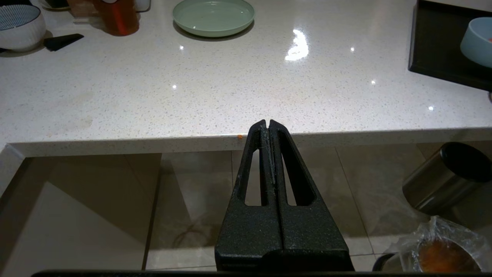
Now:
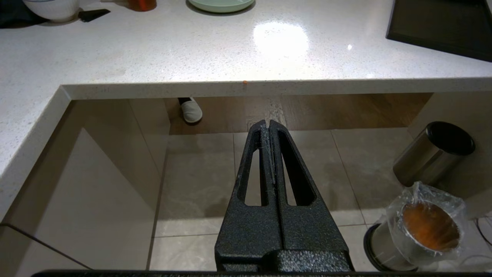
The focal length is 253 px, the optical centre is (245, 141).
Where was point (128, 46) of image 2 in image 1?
[99, 85]
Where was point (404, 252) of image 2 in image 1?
out of view
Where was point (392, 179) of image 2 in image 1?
[401, 202]
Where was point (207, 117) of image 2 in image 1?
hidden
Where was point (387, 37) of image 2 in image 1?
[410, 68]
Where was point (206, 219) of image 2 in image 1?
[202, 249]
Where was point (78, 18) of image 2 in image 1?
[44, 46]
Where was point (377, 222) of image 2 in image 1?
[387, 252]
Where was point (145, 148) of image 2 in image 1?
[132, 178]
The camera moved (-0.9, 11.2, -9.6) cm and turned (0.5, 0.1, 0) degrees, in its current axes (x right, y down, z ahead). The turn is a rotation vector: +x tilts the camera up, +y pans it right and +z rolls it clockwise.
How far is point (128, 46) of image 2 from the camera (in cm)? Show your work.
Same point in image 1: (99, 85)
Lens distortion: small
With the camera's turn undone = (99, 85) rotated by (-0.5, -0.1, 0) degrees = (99, 87)
Disparity in y = 87 − 46 = 41 px
Pixels from centre = 87 − 141 = -54 px
Depth = (focal length × move down − pixels from centre × move ahead) / disparity = (253 × 11.2 − (-54) × (-9.6)) / 41 = (2833.6 − 518.4) / 41 = 2315.2 / 41 = 56.5 cm
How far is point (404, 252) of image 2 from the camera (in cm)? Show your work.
Same point in image 1: out of view, so can't triangulate
Estimated depth ≈ 88.2 cm
